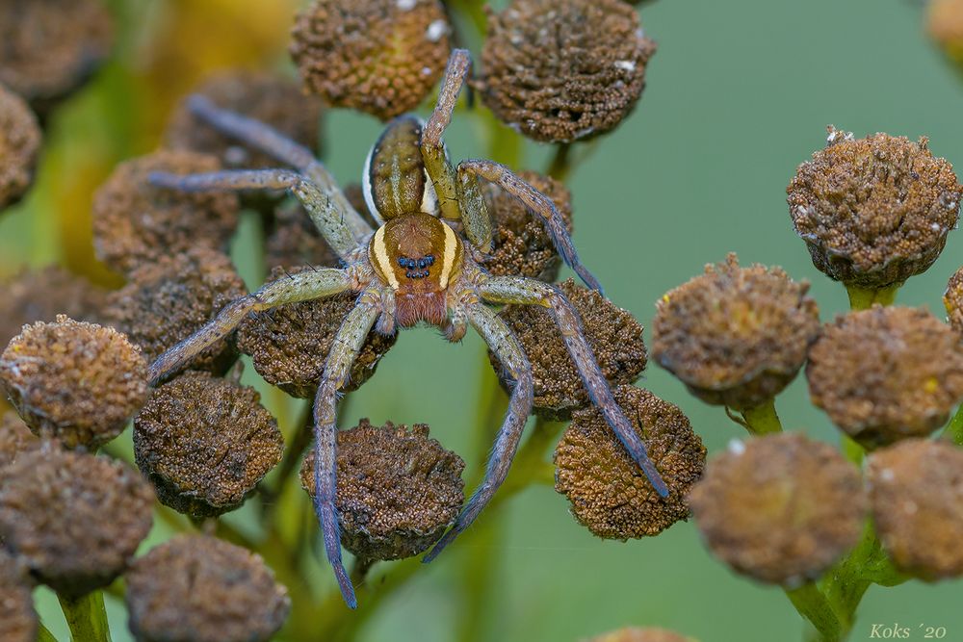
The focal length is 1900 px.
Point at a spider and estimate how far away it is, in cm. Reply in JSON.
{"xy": [403, 276], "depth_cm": 13.4}
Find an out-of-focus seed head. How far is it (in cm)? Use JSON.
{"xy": [779, 508], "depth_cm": 10.0}
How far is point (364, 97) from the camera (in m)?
0.14
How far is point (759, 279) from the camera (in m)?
0.11
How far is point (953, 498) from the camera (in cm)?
10.0
